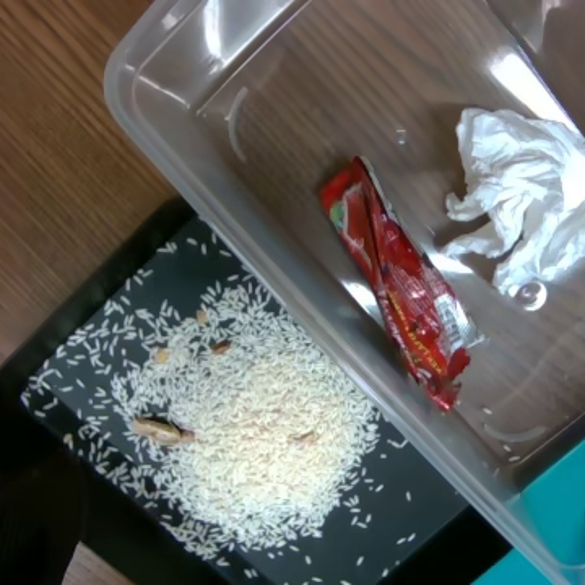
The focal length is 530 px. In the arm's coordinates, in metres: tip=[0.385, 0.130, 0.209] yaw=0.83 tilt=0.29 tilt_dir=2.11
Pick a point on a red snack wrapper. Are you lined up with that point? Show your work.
Red snack wrapper: pixel (429, 327)
Spot straight below the gripper: (314, 323)
Error right in the image ≈ 0.064 m
Error up in the image ≈ -0.018 m
Image right, in the arm's axes = (cos(yaw), sin(yaw)) = (cos(0.83), sin(0.83)) = (0.675, 0.738)
Image up, in the arm's axes = (-sin(yaw), cos(yaw)) = (-0.738, 0.675)
Move = error right · image right + error up · image up = 0.064 · (0.675, 0.738) + (-0.018) · (-0.738, 0.675) = (0.056, 0.035) m
Target = tip + move = (0.385, 0.130) + (0.056, 0.035) = (0.441, 0.165) m
Distance to move = √(0.056² + 0.035²) = 0.066 m
Lined up (within 0.02 m)? 0.066 ≥ 0.02, so no
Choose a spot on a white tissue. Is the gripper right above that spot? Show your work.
White tissue: pixel (563, 203)
Spot straight below the gripper: (314, 323)
Error right in the image ≈ 0.118 m
Error up in the image ≈ 0.048 m
Image right, in the arm's axes = (cos(yaw), sin(yaw)) = (cos(0.83), sin(0.83)) = (0.675, 0.738)
Image up, in the arm's axes = (-sin(yaw), cos(yaw)) = (-0.738, 0.675)
Move = error right · image right + error up · image up = 0.118 · (0.675, 0.738) + 0.048 · (-0.738, 0.675) = (0.044, 0.119) m
Target = tip + move = (0.385, 0.130) + (0.044, 0.119) = (0.429, 0.249) m
Distance to move = √(0.044² + 0.119²) = 0.127 m
Lined up (within 0.02 m)? 0.127 ≥ 0.02, so no
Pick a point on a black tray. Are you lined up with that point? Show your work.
Black tray: pixel (10, 441)
Spot straight below the gripper: (314, 323)
Error right in the image ≈ -0.169 m
Error up in the image ≈ -0.085 m
Image right, in the arm's axes = (cos(yaw), sin(yaw)) = (cos(0.83), sin(0.83)) = (0.675, 0.738)
Image up, in the arm's axes = (-sin(yaw), cos(yaw)) = (-0.738, 0.675)
Move = error right · image right + error up · image up = -0.169 · (0.675, 0.738) + (-0.085) · (-0.738, 0.675) = (-0.051, -0.182) m
Target = tip + move = (0.385, 0.130) + (-0.051, -0.182) = (0.334, -0.052) m
Distance to move = √((-0.051)² + (-0.182)²) = 0.189 m
Lined up (within 0.02 m)? 0.189 ≥ 0.02, so no
